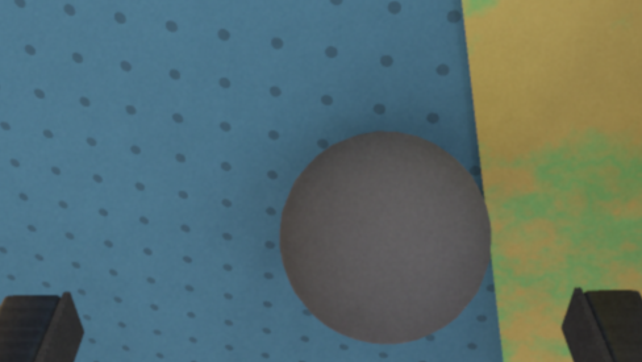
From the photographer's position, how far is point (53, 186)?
0.177m

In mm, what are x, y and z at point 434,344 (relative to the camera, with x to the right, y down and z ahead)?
(32, 46, 184)

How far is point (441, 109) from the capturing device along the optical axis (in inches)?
5.48

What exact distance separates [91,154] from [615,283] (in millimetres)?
134

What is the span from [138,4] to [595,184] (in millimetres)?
106

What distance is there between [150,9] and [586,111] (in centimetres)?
9.4

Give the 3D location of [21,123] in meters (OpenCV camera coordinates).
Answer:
(-0.076, -0.015, 0.165)

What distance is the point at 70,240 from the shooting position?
18.9 cm

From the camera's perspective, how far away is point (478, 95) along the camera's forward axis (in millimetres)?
134

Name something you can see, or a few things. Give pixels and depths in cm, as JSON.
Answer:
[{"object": "ball", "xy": [384, 237], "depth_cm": 11.2}]

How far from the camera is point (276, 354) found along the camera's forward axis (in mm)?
201

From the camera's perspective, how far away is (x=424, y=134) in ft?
0.471

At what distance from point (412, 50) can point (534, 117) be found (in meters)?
0.029

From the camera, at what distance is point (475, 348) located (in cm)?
18.2

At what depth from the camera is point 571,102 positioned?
0.428ft
